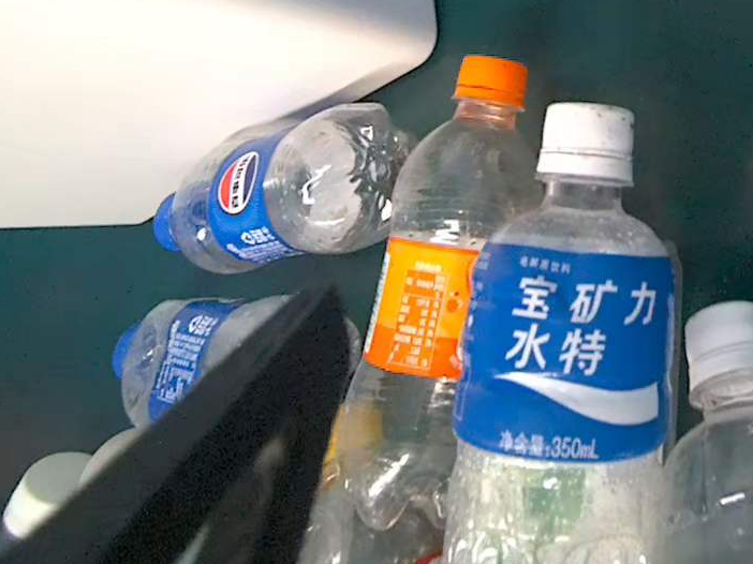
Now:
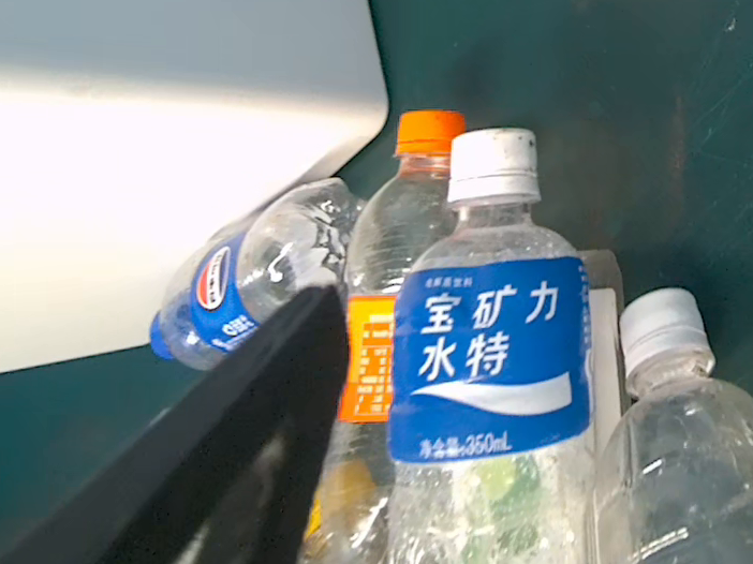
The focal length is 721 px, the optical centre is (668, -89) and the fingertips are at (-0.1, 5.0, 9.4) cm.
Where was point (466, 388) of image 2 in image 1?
[554, 383]
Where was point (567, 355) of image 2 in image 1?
[656, 364]
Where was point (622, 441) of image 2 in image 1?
[691, 461]
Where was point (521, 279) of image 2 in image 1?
[622, 276]
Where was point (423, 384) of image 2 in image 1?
[508, 369]
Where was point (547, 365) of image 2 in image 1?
[638, 372]
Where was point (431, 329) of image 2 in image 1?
[524, 313]
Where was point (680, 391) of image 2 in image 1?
out of view
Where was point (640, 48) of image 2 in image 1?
[732, 39]
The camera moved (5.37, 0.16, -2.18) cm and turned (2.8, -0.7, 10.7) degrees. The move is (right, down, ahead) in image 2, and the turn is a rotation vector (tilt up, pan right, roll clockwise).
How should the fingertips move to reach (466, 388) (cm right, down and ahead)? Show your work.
In image 1: (554, 383)
Lens distortion: small
Without the rotation = (554, 383) rotated by (-2.8, 0.7, -10.7) degrees = (655, 447)
Shift in x = 655 - 466 = 189 px
Pixels from centre = 655 - 668 = -13 px
Depth = (focal length · move right - pixels from centre · move ahead) / shift = (721 · 5.37 - (-13) · (-2.18)) / 189 = (3871.77 - 28.34) / 189 = 3843.43 / 189 = 20.3 cm
Right of the camera ≈ -5.7 cm
Down from the camera ≈ 12.6 cm
From the fingertips = (right, down, depth) - fingertips = (-5.7, 12.6, 20.3) - (-0.1, 5.0, 9.4) = (-5.6, 7.6, 10.9) cm
Between the fingers? no
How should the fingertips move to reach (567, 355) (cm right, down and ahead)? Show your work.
In image 1: (656, 364)
Lens distortion: small
Without the rotation = (656, 364) rotated by (-2.8, 0.7, -10.7) degrees = (755, 408)
Shift in x = 755 - 567 = 188 px
Pixels from centre = 755 - 668 = 87 px
Depth = (focal length · move right - pixels from centre · move ahead) / shift = (721 · 5.37 - 87 · (-2.18)) / 188 = (3871.77 - (-189.66)) / 188 = 4061.43 / 188 = 21.6 cm
Right of the camera ≈ -3.0 cm
Down from the camera ≈ 12.5 cm
From the fingertips = (right, down, depth) - fingertips = (-3.0, 12.5, 21.6) - (-0.1, 5.0, 9.4) = (-2.9, 7.5, 12.2) cm
Between the fingers? no
